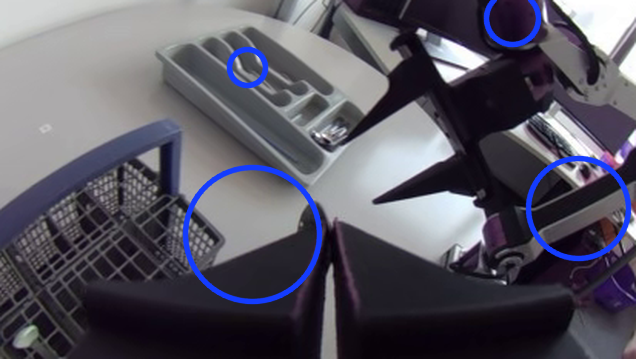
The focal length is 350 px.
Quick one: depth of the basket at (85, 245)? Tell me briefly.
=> Looks like 9.3 in.
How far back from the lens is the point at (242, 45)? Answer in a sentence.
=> The point at (242, 45) sits about 27.3 in away.
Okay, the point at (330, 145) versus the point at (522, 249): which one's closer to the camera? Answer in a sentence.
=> Pretty sure it's the point at (522, 249).
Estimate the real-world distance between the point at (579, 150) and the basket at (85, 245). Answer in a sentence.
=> They're about 82.1 in apart.
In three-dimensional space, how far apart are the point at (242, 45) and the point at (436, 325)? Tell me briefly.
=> Straight line: 29.2 in.
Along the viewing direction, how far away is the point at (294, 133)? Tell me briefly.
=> 23.0 in or so.
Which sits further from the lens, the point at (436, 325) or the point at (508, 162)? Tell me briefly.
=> Probably the point at (508, 162).
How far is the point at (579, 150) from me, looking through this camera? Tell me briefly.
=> Roughly 60.2 in from the viewpoint.
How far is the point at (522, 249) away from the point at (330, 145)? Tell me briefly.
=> Approximately 14.9 in.
